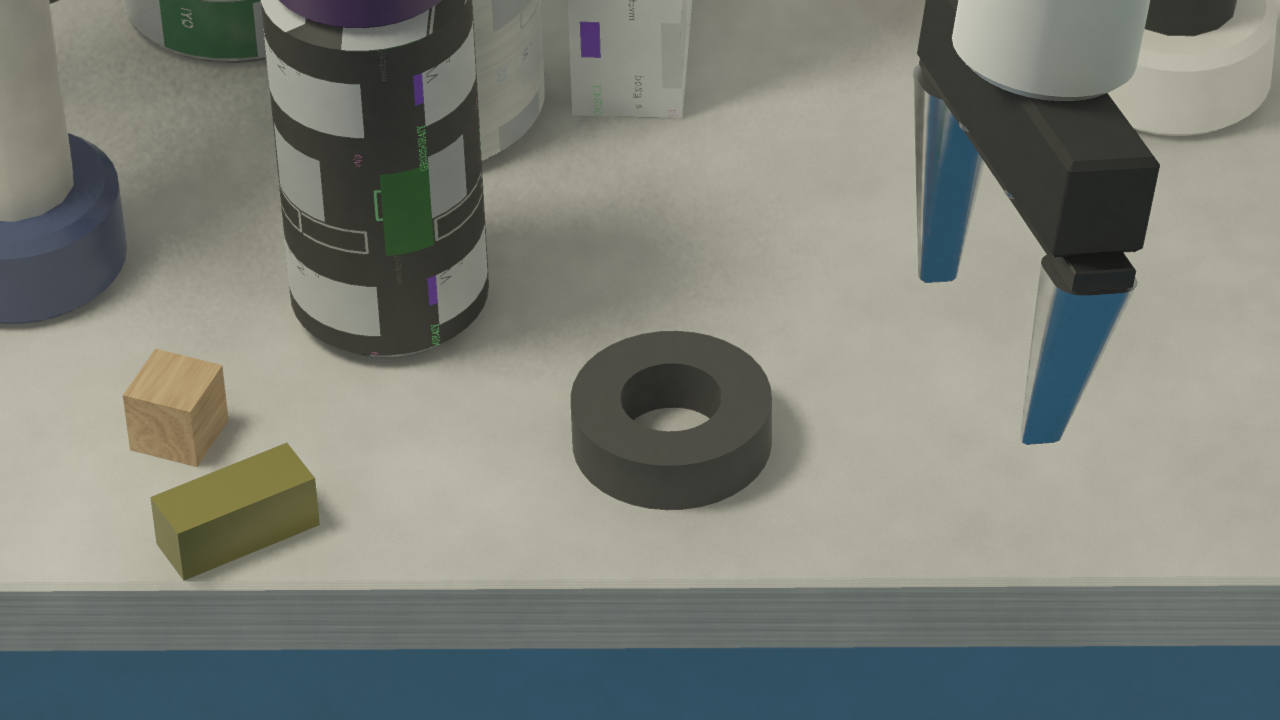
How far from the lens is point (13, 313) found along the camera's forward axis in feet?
4.633

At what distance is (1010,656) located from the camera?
244.6 centimetres

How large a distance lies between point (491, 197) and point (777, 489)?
174mm

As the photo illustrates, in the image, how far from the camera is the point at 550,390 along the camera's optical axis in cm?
139.0

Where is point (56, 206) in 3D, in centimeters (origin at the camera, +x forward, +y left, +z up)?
(141.0, 19.1, 5.0)

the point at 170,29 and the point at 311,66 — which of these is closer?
the point at 311,66

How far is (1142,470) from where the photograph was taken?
1.356 m

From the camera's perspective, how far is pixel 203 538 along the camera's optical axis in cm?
132.1

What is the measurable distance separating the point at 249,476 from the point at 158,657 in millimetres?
1145

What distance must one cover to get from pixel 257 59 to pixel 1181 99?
1.063ft

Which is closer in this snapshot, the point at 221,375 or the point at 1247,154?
the point at 221,375

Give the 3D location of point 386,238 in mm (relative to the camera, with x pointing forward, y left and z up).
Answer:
(1363, 80, 38)

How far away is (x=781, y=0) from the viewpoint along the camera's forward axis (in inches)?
60.79

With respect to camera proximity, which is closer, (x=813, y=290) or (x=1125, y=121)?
(x=1125, y=121)

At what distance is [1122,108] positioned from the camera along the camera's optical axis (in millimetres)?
1476

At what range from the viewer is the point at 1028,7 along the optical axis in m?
1.080

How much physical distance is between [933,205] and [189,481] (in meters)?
0.279
